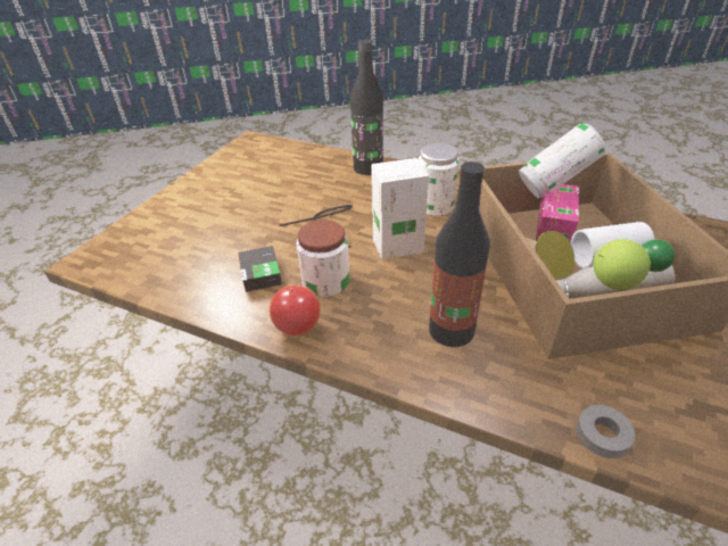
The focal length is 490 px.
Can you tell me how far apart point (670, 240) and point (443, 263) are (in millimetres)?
470

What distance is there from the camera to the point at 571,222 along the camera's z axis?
908 millimetres

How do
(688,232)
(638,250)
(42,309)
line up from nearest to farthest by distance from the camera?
(638,250)
(688,232)
(42,309)

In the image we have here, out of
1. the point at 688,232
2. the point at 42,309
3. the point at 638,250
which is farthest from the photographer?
the point at 42,309

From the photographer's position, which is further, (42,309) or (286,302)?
(42,309)

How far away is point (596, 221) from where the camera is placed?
103.8 cm

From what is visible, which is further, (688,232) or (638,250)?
(688,232)

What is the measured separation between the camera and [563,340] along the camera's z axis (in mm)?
742

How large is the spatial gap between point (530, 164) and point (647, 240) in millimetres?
248

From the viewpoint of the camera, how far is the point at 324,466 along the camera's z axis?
51.12 inches

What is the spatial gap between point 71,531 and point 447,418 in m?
1.053

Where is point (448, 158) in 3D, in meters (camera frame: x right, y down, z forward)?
(0.170, -0.229, 0.987)

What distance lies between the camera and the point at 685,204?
7.186ft

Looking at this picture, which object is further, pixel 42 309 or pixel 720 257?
pixel 42 309

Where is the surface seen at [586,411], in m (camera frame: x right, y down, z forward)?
(0.304, 0.189, 0.673)

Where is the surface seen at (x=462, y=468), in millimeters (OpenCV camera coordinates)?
(257, 510, 1286)

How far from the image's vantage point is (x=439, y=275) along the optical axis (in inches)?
28.14

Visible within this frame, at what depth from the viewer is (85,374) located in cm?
155.4

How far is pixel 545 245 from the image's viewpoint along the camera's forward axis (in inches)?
32.95

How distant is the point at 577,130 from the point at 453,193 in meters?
0.264

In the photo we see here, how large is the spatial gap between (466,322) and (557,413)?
17.9 cm

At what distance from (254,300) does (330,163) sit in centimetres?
52.2

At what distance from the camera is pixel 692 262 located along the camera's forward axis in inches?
32.74
